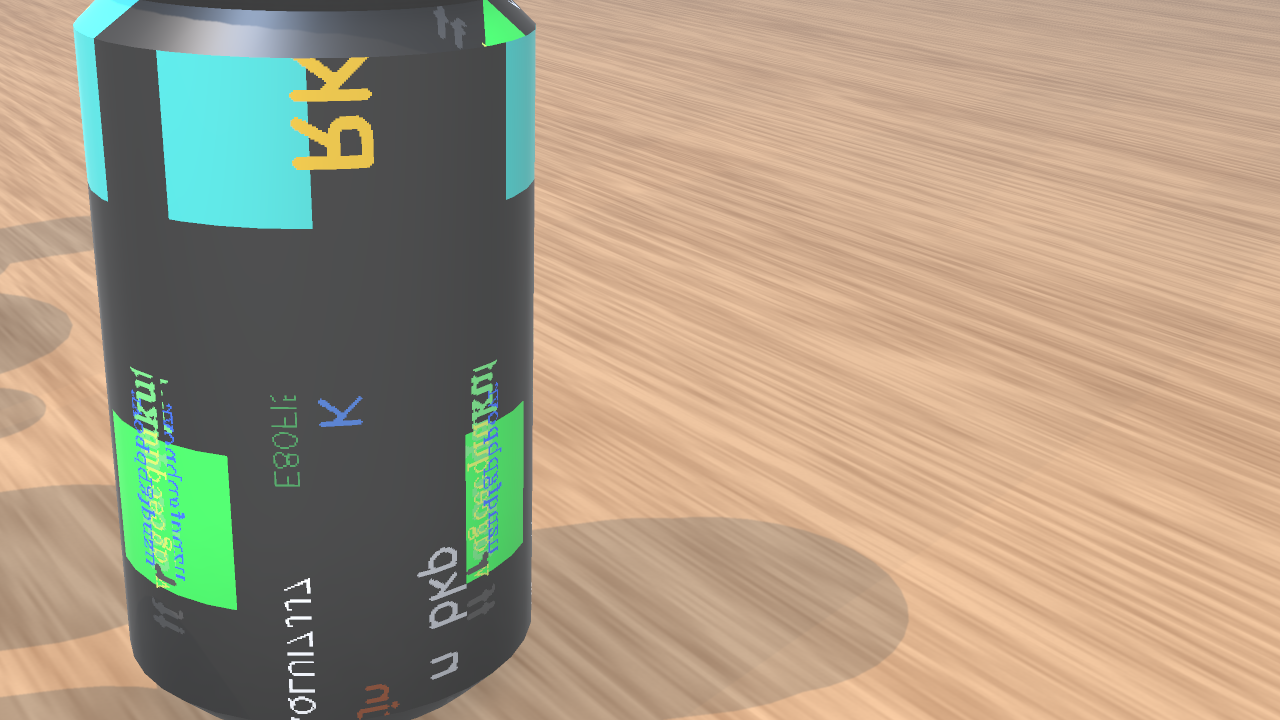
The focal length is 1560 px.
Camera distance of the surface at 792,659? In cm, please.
Around 25.4 cm

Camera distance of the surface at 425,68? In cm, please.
Around 19.7 cm

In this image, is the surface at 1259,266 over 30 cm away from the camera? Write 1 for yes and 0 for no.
1

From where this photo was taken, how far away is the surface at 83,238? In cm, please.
Around 47.0 cm

